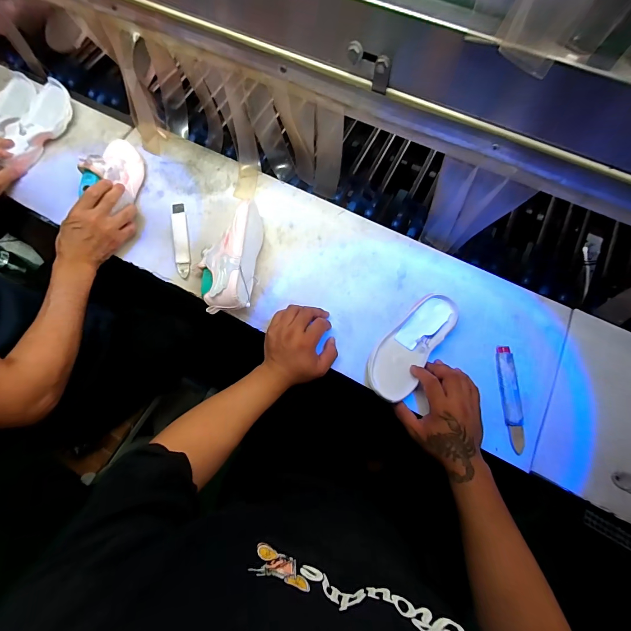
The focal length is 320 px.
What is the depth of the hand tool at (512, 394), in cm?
50.8
